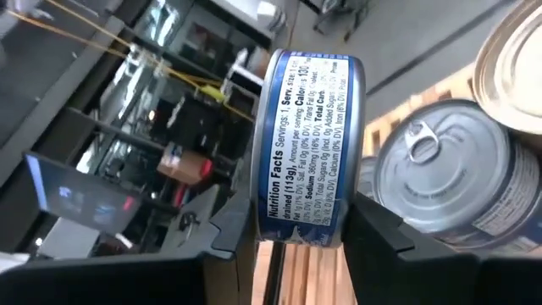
[request] Compare the spot at (16, 259) with the spot at (39, 159): which one is closer to the camera?
[reply] spot at (39, 159)
[request] Is the spot at (362, 48) or is the spot at (152, 113) the farther one from the camera?
[reply] spot at (152, 113)
[request] distance from the spot at (105, 189) to the spot at (362, 48)? Report lengths in feet. Number only.
[reply] 7.9
[request] What's the depth to the spot at (512, 181)? Report lengths in feet. Number only.
[reply] 0.4
[request] Give me the depth of the spot at (105, 189). Report lengths in feet. Number only.
[reply] 2.7
